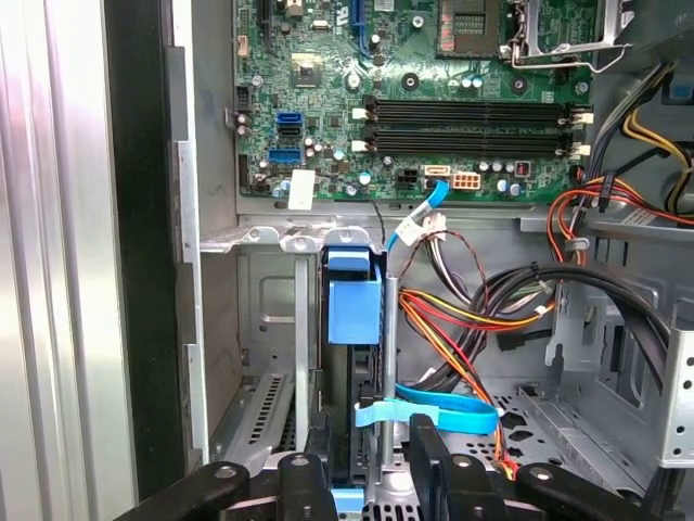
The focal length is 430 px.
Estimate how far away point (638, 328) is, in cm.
22.6
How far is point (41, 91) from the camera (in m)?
0.308
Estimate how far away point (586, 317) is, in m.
0.277
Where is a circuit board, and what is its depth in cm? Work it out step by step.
Location: (311, 56)
Endpoints: (236, 101), (587, 101)
Apparent span = 587 - 236 = 351 px
Actual span ≈ 24.0 cm
Distance from the camera = focal length · actual span / apparent span = 430 · 24.0 / 351 = 29.4 cm
